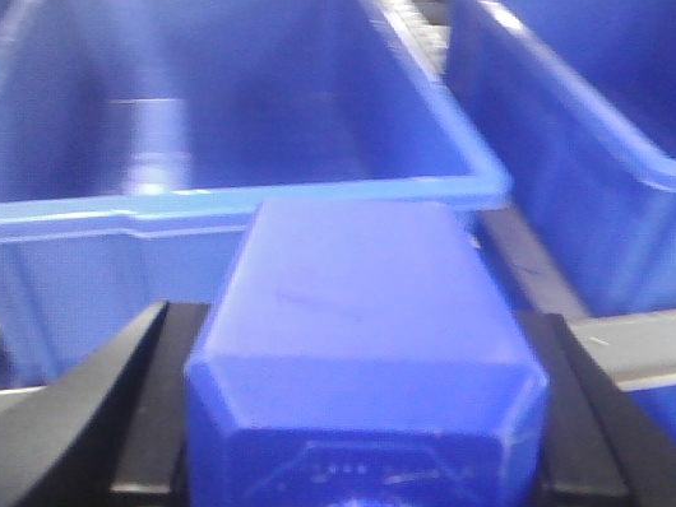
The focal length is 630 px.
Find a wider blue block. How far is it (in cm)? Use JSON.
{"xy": [366, 377], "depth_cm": 7.4}
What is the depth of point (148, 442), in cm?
8.2
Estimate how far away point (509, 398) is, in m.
0.07
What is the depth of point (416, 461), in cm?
7.0
